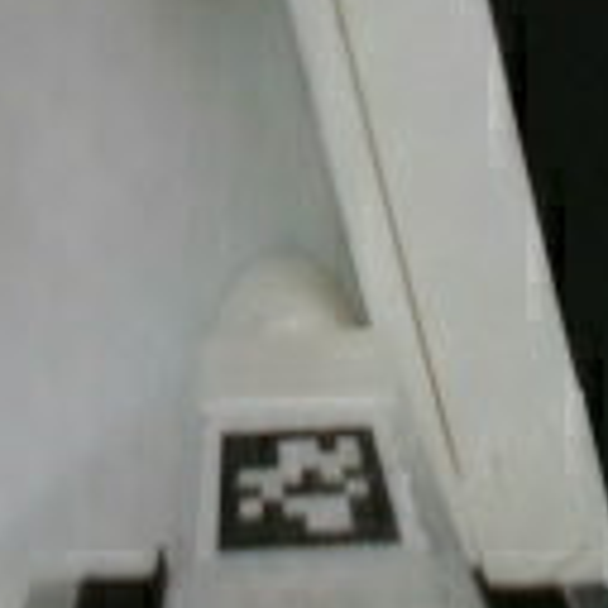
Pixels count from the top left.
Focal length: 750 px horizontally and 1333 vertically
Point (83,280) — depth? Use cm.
Close to 15.0cm.
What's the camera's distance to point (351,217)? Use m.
I'd say 0.124m.
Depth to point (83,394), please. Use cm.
Maybe 15.3cm.
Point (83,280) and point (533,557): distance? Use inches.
Best guess: 3.5in.
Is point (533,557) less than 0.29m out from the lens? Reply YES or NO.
YES
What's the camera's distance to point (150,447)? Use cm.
Point (150,447) sits about 15.6cm away.
